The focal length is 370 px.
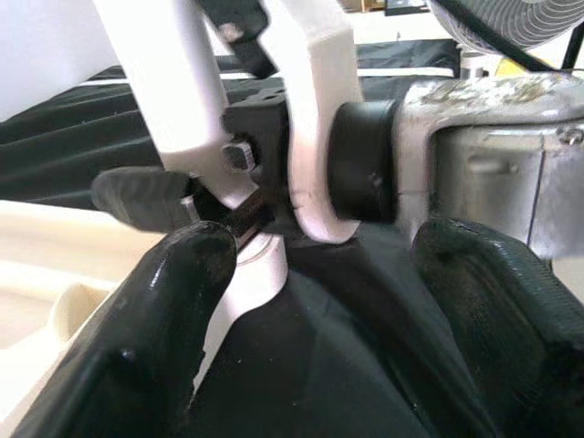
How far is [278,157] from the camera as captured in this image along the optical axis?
122mm

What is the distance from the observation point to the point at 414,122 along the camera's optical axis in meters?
0.10

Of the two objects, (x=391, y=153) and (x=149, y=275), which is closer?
(x=149, y=275)

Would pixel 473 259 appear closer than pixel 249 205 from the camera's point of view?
Yes

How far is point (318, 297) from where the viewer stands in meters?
0.26

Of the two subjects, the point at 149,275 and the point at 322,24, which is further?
the point at 322,24

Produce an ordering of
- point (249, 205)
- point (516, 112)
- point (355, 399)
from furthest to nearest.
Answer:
point (355, 399)
point (249, 205)
point (516, 112)

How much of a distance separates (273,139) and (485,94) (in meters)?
0.06

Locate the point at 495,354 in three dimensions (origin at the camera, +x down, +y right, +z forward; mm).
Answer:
(25, 36, 67)

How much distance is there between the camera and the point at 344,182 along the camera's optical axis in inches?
4.49

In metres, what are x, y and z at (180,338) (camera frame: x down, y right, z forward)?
(0.021, -0.021, 0.066)

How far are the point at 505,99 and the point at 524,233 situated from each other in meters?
0.04

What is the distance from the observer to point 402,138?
0.10 m

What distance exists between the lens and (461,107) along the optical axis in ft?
0.32

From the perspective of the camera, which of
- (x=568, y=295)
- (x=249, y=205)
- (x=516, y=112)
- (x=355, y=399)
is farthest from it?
(x=355, y=399)

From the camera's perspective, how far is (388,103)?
0.373 ft

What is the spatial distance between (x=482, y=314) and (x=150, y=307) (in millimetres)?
61

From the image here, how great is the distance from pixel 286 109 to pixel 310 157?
1.7 centimetres

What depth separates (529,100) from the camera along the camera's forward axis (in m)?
0.09

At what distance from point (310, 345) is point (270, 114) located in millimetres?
161

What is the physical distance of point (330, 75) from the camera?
0.11 meters

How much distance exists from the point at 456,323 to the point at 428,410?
5.43 inches

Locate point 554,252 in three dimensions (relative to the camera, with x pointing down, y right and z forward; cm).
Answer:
(0.9, 6.9, 9.8)
